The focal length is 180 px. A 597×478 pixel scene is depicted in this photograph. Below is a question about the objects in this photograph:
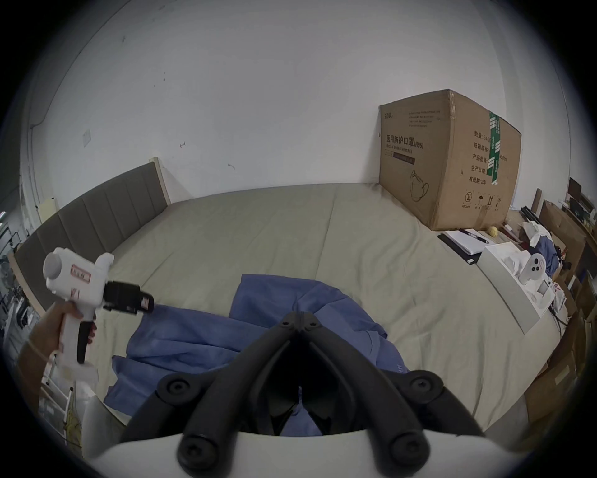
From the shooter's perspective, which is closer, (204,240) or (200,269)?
(200,269)

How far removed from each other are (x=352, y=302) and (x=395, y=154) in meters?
0.802

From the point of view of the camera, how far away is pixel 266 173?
40.78 inches

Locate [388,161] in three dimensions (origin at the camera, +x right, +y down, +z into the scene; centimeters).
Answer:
(50.0, -43.3, 84.4)

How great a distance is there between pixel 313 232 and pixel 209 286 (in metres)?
0.338

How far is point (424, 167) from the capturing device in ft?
1.722

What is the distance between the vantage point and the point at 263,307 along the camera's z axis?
12.27 inches

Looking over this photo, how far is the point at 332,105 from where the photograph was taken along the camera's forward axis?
80.5cm

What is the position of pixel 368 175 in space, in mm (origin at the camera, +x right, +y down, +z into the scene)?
(446, -404, 1021)

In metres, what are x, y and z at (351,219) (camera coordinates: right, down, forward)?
(0.187, -0.069, 0.607)

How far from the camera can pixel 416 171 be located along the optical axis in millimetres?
582

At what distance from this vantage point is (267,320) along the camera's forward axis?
0.288 meters

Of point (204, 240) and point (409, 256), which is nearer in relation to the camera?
point (409, 256)

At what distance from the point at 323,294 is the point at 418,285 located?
0.739 feet

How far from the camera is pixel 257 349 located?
69mm

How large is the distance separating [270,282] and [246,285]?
5.6 cm

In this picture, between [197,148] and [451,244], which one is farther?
[197,148]

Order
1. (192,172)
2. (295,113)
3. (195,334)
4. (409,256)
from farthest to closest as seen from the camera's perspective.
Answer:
(192,172) → (295,113) → (409,256) → (195,334)

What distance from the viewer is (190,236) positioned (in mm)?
605

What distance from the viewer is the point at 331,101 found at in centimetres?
79.0

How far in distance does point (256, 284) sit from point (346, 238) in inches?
11.49

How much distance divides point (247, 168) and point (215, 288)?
2.799 feet

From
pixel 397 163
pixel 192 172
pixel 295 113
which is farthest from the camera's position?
pixel 192 172
